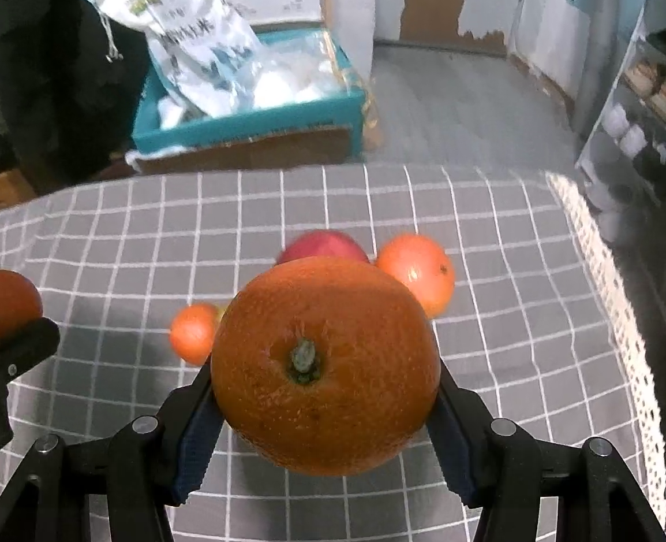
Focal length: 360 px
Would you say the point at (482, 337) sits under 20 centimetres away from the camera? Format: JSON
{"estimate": false}

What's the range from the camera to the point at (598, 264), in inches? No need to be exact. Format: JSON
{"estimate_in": 11}

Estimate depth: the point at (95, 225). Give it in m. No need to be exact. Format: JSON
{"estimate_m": 0.31}

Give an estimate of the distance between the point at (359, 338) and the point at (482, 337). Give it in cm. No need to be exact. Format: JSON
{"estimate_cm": 23}

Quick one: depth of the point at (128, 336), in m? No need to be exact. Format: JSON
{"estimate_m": 0.26}

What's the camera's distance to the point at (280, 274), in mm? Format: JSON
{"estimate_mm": 96}

